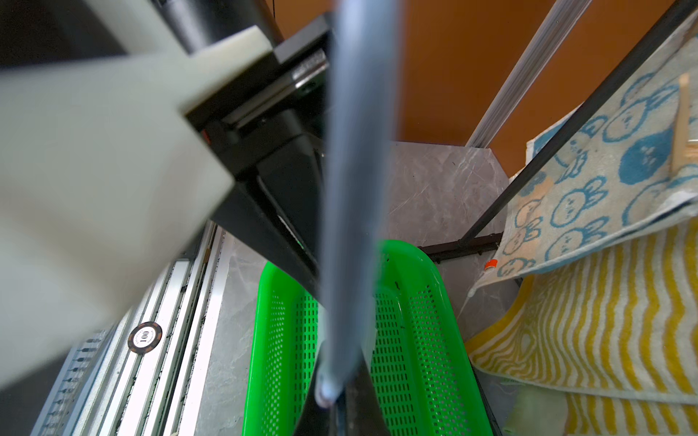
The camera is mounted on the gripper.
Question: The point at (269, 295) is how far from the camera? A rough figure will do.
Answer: It's roughly 13 inches from the lens.

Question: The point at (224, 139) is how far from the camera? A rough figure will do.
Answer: It's roughly 3 inches from the lens.

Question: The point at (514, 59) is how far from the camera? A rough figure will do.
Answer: It's roughly 24 inches from the lens.

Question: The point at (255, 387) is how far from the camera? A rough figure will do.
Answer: It's roughly 10 inches from the lens.

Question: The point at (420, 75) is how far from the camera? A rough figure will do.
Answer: It's roughly 25 inches from the lens.

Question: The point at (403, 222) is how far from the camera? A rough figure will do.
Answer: It's roughly 22 inches from the lens.

